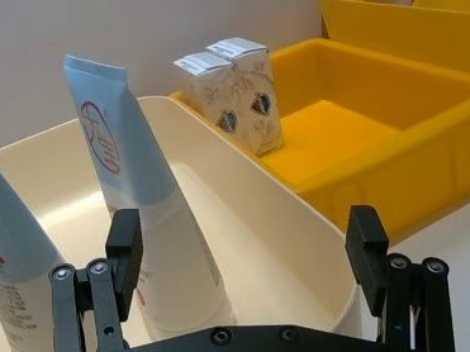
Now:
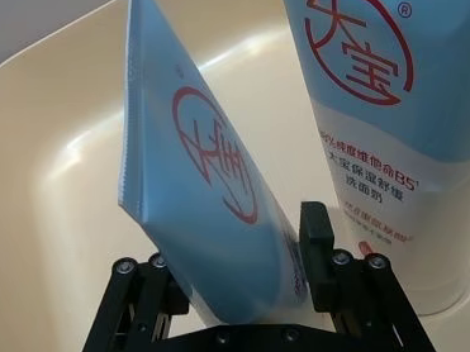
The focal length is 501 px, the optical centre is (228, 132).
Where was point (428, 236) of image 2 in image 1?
[159, 269]
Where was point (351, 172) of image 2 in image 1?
hidden
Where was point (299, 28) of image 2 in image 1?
[84, 132]
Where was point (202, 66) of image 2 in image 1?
[97, 194]
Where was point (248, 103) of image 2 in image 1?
hidden
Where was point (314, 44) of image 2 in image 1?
[90, 141]
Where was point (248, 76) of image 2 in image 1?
hidden
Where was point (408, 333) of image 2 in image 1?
on the gripper
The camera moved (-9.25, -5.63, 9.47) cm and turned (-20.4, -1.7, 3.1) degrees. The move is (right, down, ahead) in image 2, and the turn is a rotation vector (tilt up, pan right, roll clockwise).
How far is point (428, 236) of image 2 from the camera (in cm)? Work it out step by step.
Same point in image 1: (159, 269)
Lens distortion: small
With the camera's turn undone = (159, 269) rotated by (20.4, 1.7, -3.1) degrees = (179, 90)
Shift in x = 179 − 428 = -249 px
Pixels from centre = 179 − 228 = -49 px
Depth = (focal length × move right − pixels from centre × move ahead) ÷ shift = (501 × (-9.25) − (-49) × 9.47) ÷ (-249) = (-4634.25 − (-464.03)) ÷ (-249) = -4170.22 ÷ (-249) = 16.7 cm
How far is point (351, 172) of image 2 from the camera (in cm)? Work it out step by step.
Same point in image 1: hidden, so can't triangulate
Estimated depth ≈ 17.6 cm
